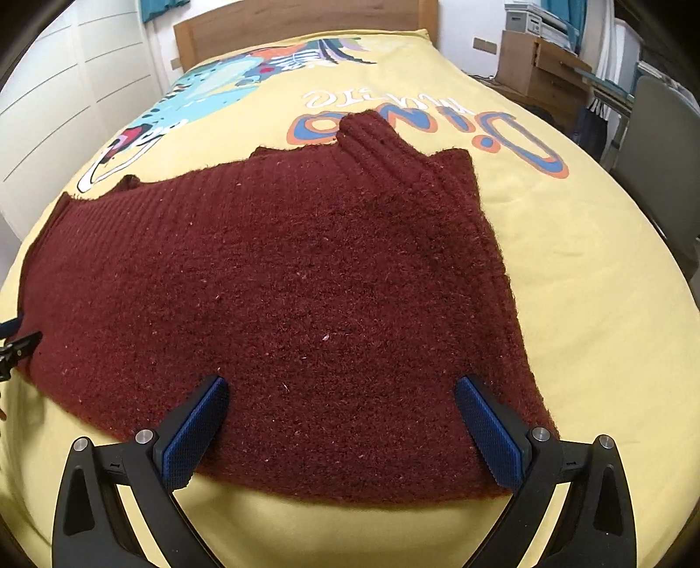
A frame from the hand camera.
Q1. How far back from the lens is the spot at [209, 304], in centimetres? Roughly is fine. Leave out the unit.
A1. 11

Q2. what depth is the spot at [208, 247] at
In centimetres, please. Roughly is fine. Leave out the unit.
A2. 13

Q3. How much depth separates the spot at [134, 224] from the spot at [488, 141], in centimetres? Roughly is fine. Leave out the unit.
A3. 9

